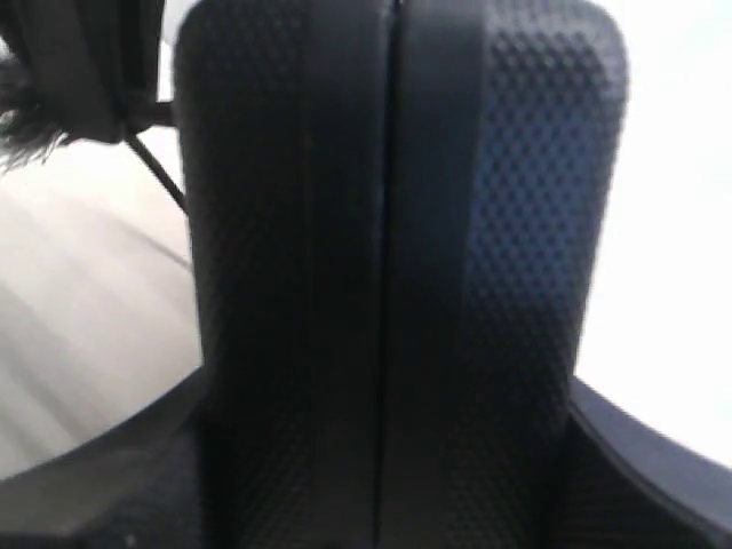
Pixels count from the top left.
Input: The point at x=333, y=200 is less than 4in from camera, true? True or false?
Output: true
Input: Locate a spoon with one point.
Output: not in frame
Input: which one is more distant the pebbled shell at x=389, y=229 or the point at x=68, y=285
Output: the point at x=68, y=285
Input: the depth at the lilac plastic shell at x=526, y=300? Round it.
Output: lilac plastic shell not found
